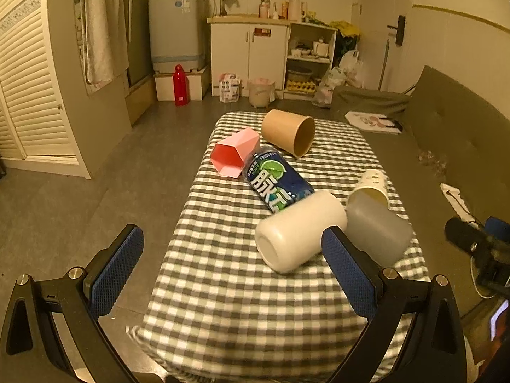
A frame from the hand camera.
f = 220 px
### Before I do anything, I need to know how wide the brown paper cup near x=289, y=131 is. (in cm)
7.5 centimeters

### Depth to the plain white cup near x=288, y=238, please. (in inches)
8.4 inches

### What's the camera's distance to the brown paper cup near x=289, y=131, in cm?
39.5 centimeters

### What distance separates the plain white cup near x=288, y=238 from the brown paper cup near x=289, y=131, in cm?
23.4 centimeters

